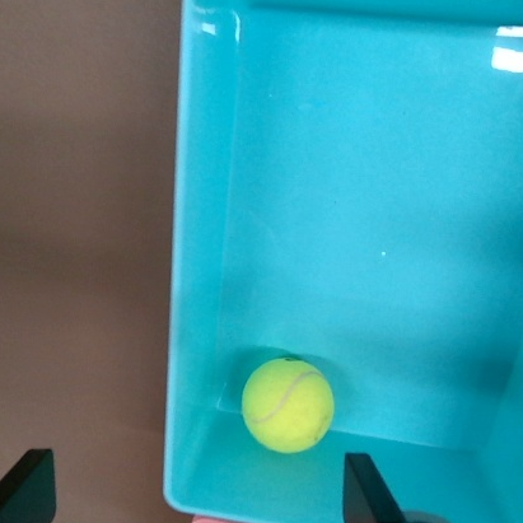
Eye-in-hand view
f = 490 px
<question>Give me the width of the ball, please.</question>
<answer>approx. 6.3 cm</answer>
